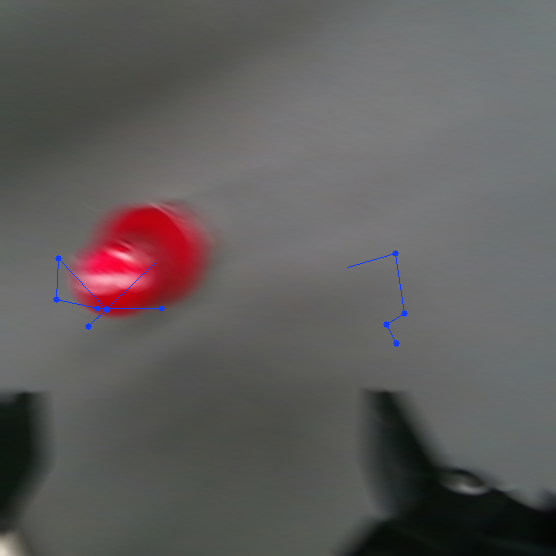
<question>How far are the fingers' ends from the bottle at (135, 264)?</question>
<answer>Distance from the claw tips to the bottle at (135, 264) is estimated at 2.5 inches.</answer>
